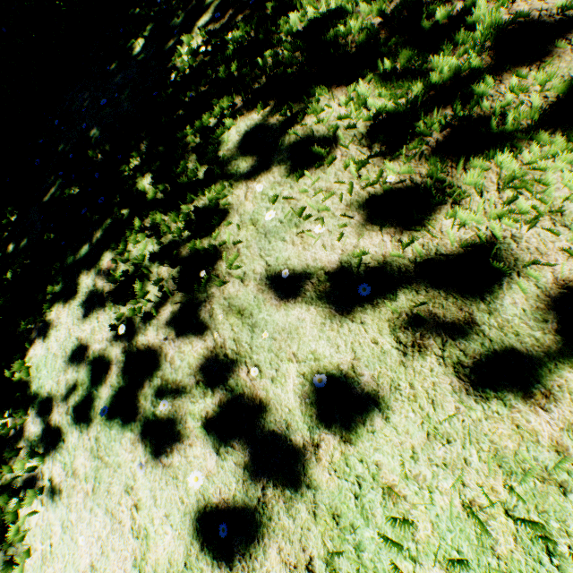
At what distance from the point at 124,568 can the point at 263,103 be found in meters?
3.65

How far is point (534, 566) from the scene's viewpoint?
3.85 feet

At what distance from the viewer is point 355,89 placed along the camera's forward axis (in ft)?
7.34

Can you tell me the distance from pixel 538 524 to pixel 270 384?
1.38 m

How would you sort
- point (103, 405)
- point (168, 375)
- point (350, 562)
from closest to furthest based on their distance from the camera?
1. point (350, 562)
2. point (168, 375)
3. point (103, 405)

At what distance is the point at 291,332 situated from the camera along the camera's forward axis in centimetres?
189

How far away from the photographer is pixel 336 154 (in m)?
2.13

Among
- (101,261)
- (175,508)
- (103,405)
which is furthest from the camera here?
(101,261)

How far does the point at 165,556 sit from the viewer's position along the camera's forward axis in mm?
1786

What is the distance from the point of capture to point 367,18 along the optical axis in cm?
246

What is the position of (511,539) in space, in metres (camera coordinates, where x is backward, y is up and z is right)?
(-1.23, -1.08, 0.96)

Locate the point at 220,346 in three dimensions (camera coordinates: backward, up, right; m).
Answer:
(-2.09, -0.44, -0.48)

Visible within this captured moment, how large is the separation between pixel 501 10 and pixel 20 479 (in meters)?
5.41

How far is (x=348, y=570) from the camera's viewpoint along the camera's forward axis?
141 centimetres

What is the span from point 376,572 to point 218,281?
1.87 m

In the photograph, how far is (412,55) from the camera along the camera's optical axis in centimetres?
212

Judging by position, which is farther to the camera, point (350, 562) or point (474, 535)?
point (350, 562)

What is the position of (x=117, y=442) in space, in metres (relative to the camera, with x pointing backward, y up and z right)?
(-2.24, -1.22, -1.32)

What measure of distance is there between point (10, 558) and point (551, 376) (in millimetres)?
4094

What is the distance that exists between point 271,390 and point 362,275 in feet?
3.08

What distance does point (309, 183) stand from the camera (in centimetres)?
216

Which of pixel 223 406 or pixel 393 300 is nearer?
pixel 393 300

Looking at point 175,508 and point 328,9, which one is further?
point 328,9
